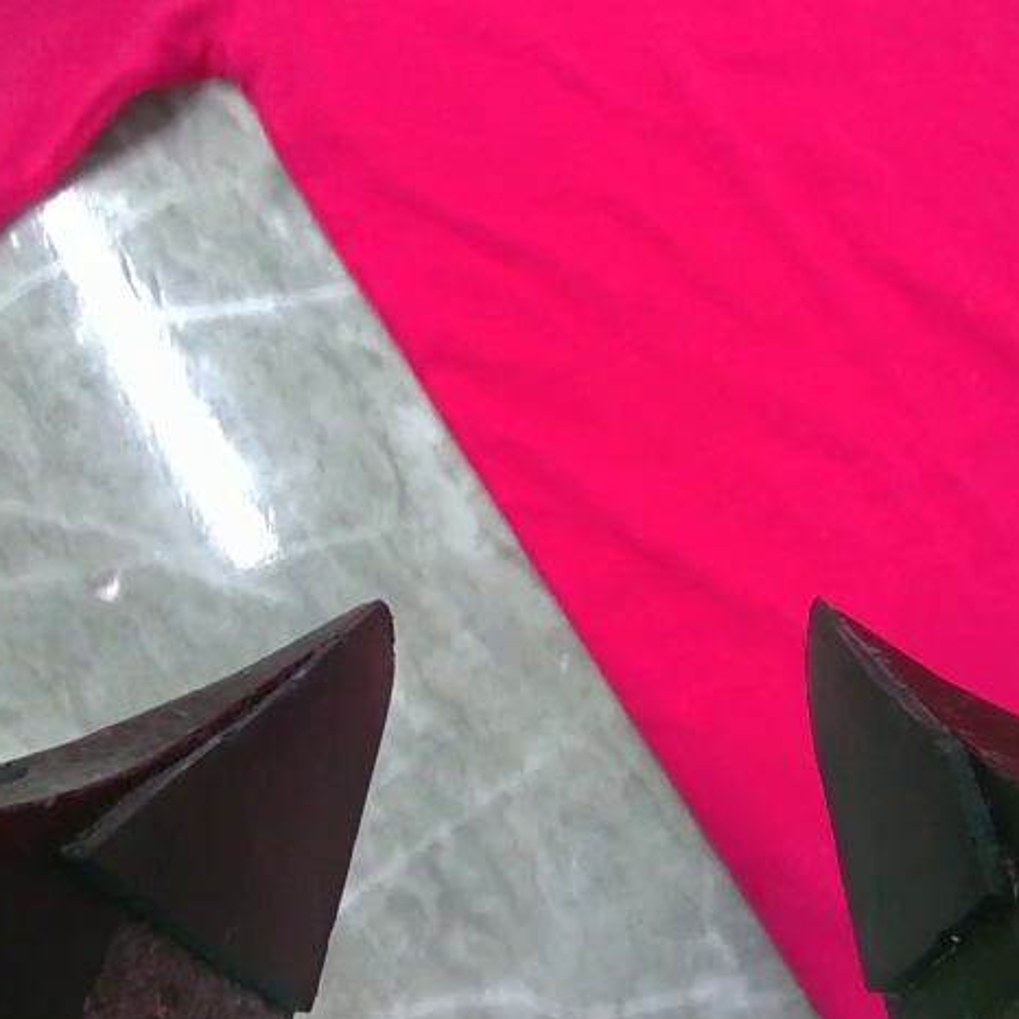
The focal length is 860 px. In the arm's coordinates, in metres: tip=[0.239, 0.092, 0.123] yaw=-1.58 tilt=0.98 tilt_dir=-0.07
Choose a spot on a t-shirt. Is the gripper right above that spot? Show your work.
T-shirt: at (897, 311)
Where the gripper would land: (574, 620)
Error right in the picture ≈ 0.102 m
Error up in the picture ≈ 0.099 m
Picture right, in the arm's axes = (cos(yaw), sin(yaw)) = (cos(-1.58), sin(-1.58)) = (-0.009, -1.000)
Picture up, in the arm's axes = (-sin(yaw), cos(yaw)) = (1.000, -0.009)
Move = error right × picture right + error up × picture up = 0.102 × (-0.009, -1.000) + 0.099 × (1.000, -0.009) = (0.098, -0.103) m
Goal = tip + move = (0.239, 0.092) + (0.098, -0.103) = (0.337, -0.011) m
Distance to move = √(0.098² + (-0.103)²) = 0.142 m
Lined up (within 0.02 m)? 0.142 ≥ 0.02, so no
